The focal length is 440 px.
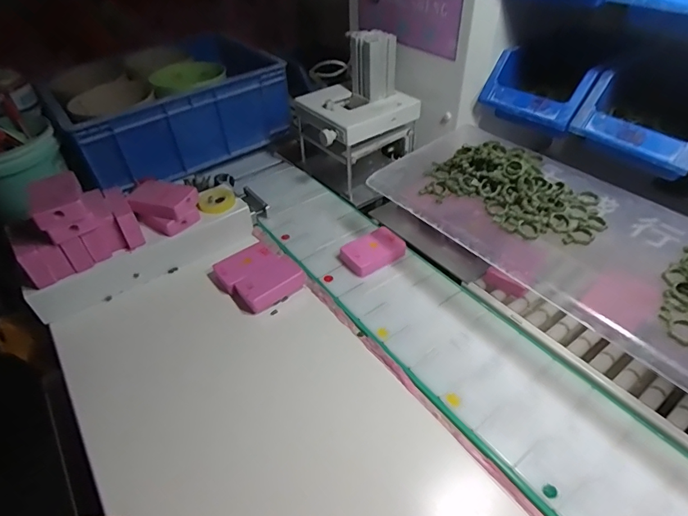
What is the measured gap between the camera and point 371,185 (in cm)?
48.8

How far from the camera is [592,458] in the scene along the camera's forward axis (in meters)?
0.336

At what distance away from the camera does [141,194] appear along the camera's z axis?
501 mm

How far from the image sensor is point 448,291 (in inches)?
18.62

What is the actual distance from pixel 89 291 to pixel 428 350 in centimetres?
36.7

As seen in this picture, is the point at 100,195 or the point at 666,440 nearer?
the point at 666,440

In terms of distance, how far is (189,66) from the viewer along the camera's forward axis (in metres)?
0.681

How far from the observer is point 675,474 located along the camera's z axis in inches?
12.81

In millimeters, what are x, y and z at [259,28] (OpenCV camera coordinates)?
(-232, -632, 1201)

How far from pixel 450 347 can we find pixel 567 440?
4.72 inches

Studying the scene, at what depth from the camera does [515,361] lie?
0.405 metres

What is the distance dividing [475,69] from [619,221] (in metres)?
0.262

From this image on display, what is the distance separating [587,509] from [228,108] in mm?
639

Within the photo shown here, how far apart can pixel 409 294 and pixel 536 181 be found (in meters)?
0.171

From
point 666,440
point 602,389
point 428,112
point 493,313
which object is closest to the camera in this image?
point 666,440

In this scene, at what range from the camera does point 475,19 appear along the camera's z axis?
0.507 m

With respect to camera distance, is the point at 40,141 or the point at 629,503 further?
the point at 40,141

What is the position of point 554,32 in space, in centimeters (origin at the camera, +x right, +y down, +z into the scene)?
(25.7, -27.6, 53.2)

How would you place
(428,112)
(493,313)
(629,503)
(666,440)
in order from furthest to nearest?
1. (428,112)
2. (493,313)
3. (666,440)
4. (629,503)

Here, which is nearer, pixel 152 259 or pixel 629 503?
pixel 629 503

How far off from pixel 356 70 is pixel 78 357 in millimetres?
496

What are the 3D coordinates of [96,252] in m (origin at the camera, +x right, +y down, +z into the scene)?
(-0.264, -0.006, 0.465)

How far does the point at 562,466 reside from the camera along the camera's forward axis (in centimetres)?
33.4
